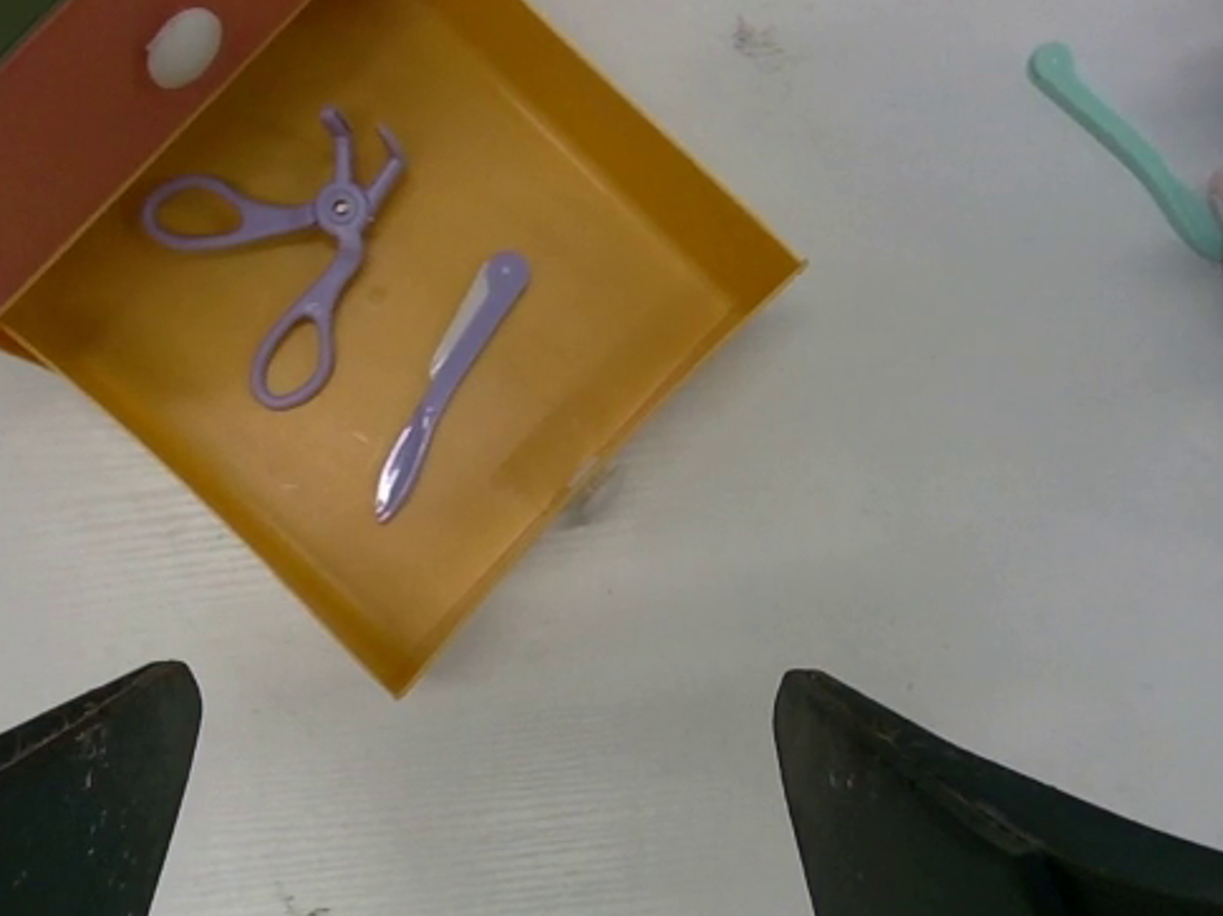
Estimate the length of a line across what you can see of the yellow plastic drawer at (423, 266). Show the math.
Actual span ≈ 18.9 cm
Endpoints: (208, 498), (600, 77)
Span in the image = sqrt((600 - 208)^2 + (498 - 77)^2) = 575 px
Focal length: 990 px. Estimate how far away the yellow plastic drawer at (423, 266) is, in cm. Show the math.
Depth = focal length * actual span / span in the image = 990 * 18.9 / 575 = 32.5 cm
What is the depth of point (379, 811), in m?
0.354
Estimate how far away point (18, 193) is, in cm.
23.5
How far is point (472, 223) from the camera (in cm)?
35.0
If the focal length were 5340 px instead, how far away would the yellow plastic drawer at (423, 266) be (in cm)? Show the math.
Depth = focal length * actual span / span in the image = 5340 * 18.9 / 575 = 175.5 cm
